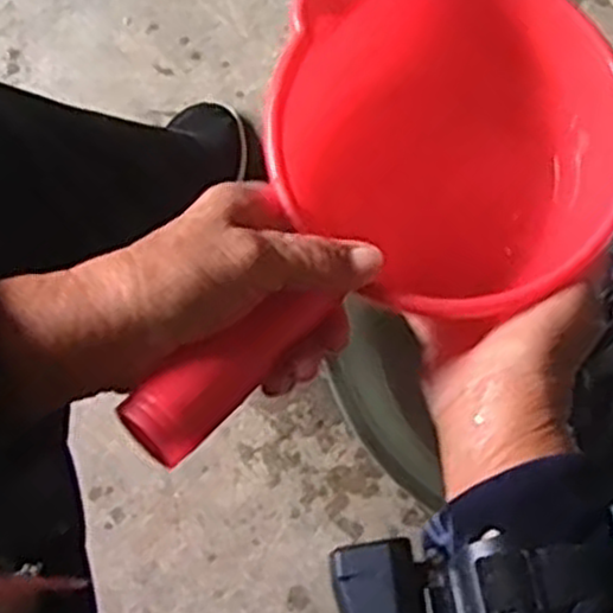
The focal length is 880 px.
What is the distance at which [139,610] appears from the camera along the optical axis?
2.698ft

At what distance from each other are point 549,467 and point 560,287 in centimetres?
8.5

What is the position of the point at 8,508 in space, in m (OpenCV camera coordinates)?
(-0.160, 0.107, 0.500)

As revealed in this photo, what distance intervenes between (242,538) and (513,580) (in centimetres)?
51.3

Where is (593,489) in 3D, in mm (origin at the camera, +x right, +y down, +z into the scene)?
(109, 68, 337)

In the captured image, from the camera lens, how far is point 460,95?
0.46 meters

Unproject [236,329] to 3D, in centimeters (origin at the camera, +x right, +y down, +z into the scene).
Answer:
(-2.8, 0.8, 36.2)

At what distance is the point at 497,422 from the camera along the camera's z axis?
0.36 metres

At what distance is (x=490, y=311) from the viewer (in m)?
0.39

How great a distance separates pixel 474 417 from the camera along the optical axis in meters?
0.37

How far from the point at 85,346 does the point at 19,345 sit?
2.3 cm

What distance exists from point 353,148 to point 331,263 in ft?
0.45

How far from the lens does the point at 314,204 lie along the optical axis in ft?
1.61

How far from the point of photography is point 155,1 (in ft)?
3.23

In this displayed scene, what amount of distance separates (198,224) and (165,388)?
0.07 meters

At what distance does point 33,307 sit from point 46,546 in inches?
9.06

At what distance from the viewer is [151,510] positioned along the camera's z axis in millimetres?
846

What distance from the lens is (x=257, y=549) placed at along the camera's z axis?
0.80 m
